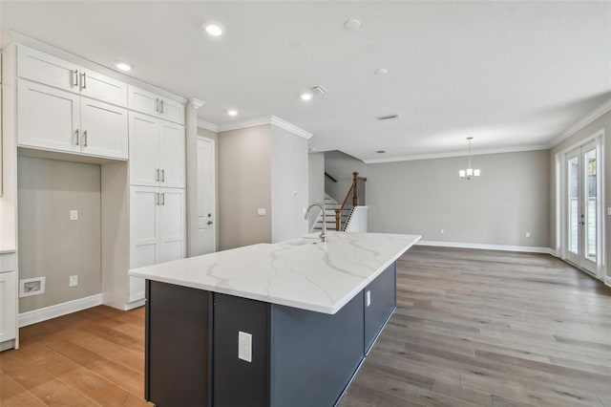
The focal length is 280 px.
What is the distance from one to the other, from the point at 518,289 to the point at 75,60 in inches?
238

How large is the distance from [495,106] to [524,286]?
8.79 ft

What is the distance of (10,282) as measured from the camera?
2.37 meters

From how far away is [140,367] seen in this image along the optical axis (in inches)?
83.6

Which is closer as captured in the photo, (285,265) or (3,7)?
(285,265)

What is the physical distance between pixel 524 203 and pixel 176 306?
840cm

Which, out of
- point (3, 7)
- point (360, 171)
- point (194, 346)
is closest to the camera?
point (194, 346)

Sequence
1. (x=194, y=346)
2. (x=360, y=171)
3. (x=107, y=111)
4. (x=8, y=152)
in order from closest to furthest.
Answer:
(x=194, y=346), (x=8, y=152), (x=107, y=111), (x=360, y=171)

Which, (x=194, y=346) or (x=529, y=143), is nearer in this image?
(x=194, y=346)

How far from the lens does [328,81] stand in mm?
3275

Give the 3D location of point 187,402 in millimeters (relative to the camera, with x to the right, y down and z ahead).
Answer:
(-617, 1041, 1477)

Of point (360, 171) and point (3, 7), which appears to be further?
point (360, 171)

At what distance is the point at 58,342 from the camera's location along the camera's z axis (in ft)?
8.30

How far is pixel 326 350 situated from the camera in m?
1.65

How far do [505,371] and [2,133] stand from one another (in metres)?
4.58

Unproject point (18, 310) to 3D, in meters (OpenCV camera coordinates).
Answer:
(-2.70, 1.01, 2.66)

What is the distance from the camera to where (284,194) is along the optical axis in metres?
4.83

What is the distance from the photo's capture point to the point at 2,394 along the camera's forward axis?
6.03ft

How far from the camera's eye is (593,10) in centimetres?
206

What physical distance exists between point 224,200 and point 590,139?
6269mm

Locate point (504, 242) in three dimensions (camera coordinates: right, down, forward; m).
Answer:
(5.17, 1.00, 7.32)

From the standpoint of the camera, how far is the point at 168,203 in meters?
3.59

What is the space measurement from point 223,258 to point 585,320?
3.73 meters
